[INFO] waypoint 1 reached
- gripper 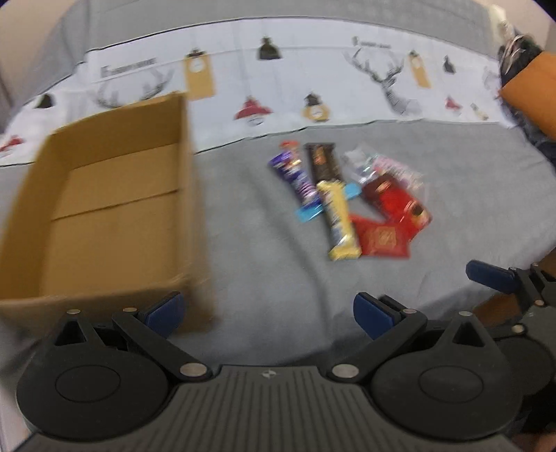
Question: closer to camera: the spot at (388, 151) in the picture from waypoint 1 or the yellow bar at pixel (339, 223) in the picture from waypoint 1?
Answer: The yellow bar at pixel (339, 223) in the picture from waypoint 1

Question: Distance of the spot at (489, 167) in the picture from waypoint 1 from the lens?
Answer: ~46 cm

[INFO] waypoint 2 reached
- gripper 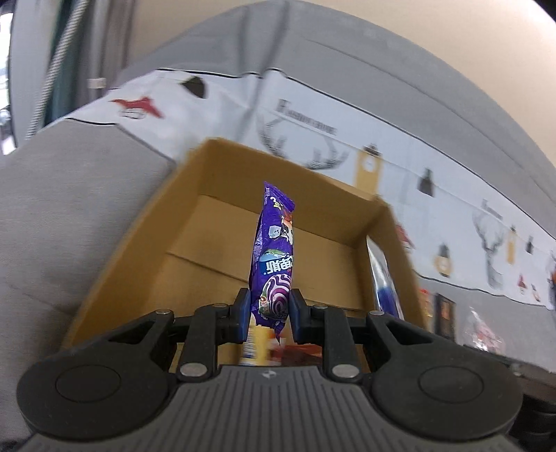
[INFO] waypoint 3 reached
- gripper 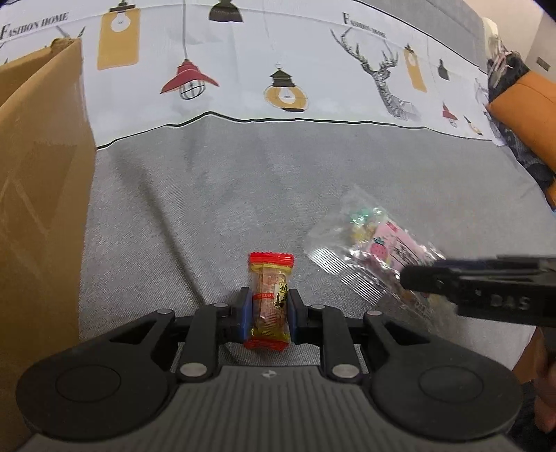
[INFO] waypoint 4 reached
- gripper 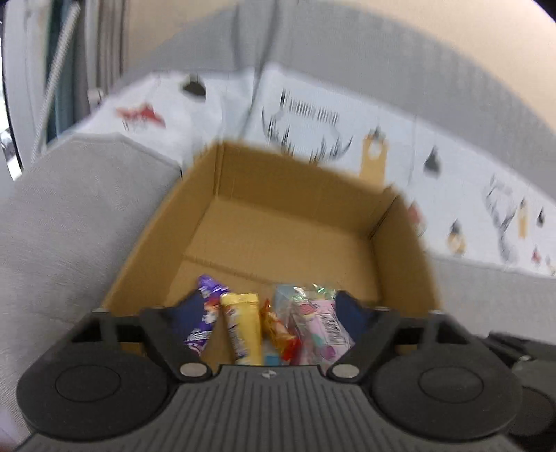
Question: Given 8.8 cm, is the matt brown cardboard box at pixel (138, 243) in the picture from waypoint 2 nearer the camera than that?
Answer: No

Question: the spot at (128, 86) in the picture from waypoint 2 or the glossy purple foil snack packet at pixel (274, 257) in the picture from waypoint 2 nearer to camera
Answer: The glossy purple foil snack packet at pixel (274, 257) in the picture from waypoint 2

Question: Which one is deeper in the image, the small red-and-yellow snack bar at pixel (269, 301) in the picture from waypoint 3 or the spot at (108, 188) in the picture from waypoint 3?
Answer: The spot at (108, 188) in the picture from waypoint 3

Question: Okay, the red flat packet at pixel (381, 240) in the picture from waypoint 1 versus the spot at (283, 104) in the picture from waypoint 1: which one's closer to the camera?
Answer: The red flat packet at pixel (381, 240) in the picture from waypoint 1

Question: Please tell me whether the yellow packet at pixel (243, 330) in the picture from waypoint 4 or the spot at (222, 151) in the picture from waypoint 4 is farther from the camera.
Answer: The spot at (222, 151) in the picture from waypoint 4

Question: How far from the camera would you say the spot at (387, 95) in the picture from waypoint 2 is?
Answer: ~49 cm

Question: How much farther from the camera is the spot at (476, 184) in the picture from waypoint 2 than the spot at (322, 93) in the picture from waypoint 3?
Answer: 19 cm

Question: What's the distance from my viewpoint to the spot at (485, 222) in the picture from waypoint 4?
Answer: ~51 cm

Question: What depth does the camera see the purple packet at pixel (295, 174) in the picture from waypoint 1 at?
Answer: ~41 cm

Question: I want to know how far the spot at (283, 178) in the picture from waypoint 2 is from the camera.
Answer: ~36 cm

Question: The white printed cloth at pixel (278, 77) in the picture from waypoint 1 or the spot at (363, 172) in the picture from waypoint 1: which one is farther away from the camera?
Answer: The white printed cloth at pixel (278, 77) in the picture from waypoint 1

